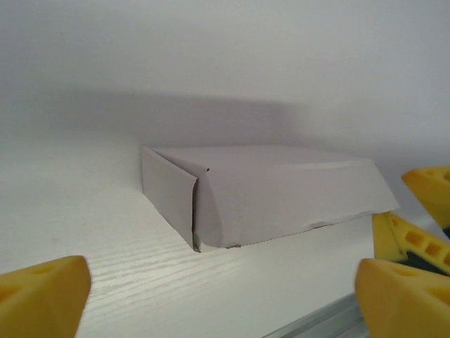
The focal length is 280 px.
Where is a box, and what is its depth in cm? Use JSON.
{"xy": [260, 193], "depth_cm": 13.6}
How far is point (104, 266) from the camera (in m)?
0.21
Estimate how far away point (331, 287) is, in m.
0.35
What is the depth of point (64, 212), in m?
0.20
